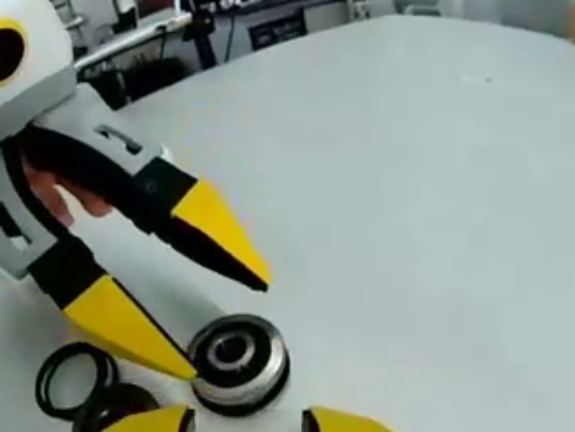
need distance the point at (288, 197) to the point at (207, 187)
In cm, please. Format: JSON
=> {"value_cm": 11.2}
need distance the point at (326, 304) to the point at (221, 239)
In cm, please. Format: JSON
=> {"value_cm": 6.7}
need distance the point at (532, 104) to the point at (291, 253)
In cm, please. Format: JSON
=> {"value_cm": 34.2}
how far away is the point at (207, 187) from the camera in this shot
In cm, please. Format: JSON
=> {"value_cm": 15.1}
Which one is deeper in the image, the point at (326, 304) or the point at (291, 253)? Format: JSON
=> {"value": "point at (291, 253)"}
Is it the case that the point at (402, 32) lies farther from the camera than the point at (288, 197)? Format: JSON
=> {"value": true}
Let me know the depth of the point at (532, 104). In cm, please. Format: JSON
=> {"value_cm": 34.2}
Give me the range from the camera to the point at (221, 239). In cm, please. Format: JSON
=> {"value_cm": 14.1}
